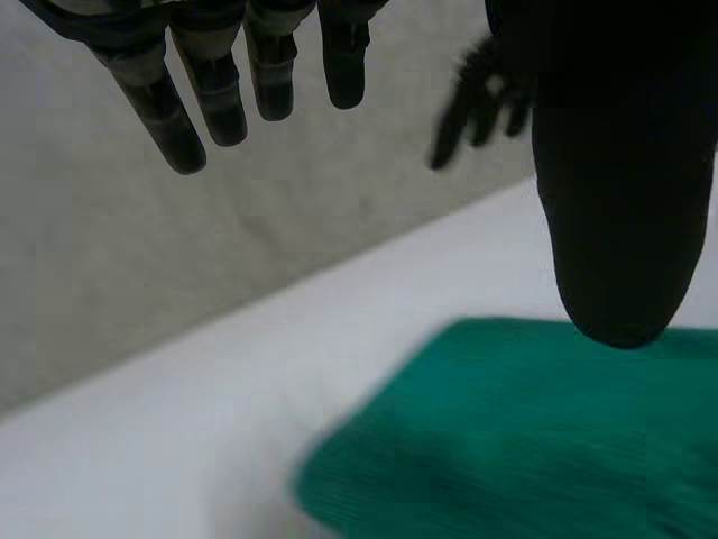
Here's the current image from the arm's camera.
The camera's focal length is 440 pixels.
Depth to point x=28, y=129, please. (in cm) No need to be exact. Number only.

52

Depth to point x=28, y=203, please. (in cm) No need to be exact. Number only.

53

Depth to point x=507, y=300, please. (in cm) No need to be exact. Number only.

46

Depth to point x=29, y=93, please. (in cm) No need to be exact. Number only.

51

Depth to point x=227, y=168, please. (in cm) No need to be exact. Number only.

63

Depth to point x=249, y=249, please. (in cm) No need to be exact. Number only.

66

